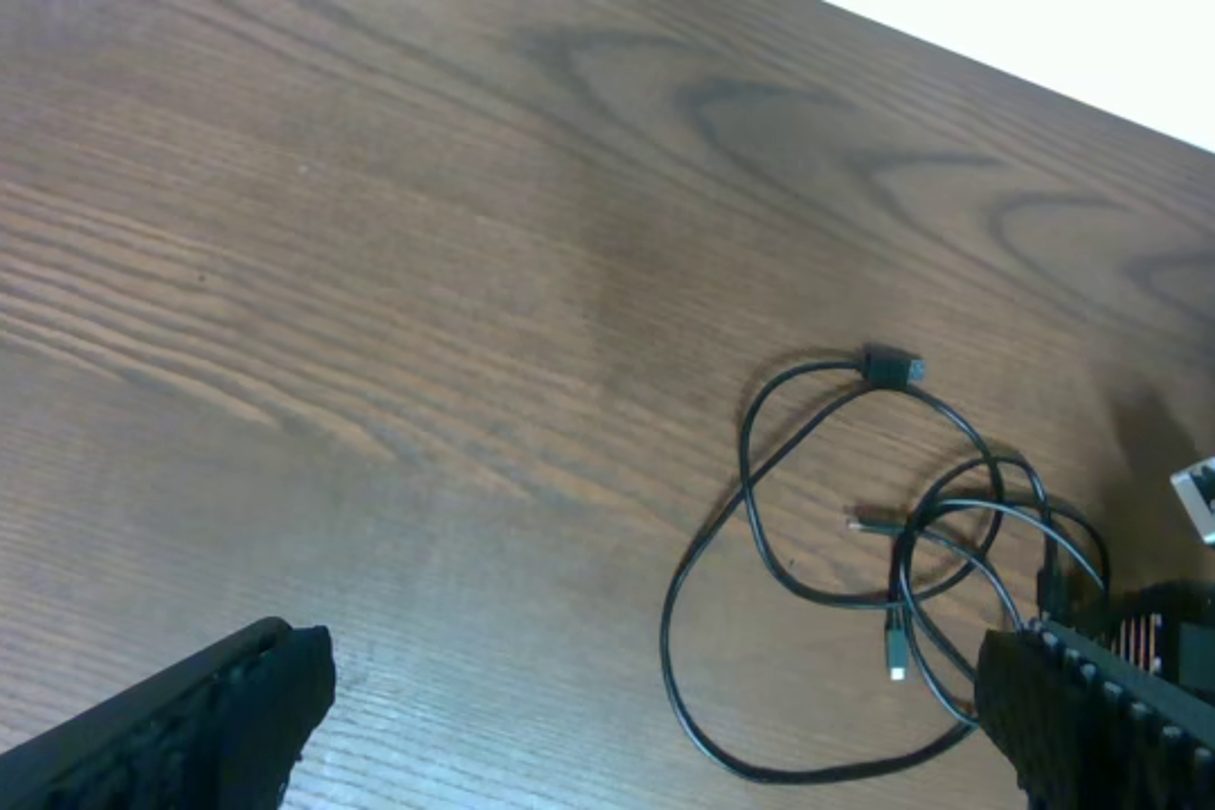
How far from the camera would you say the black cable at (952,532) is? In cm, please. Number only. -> 42.3
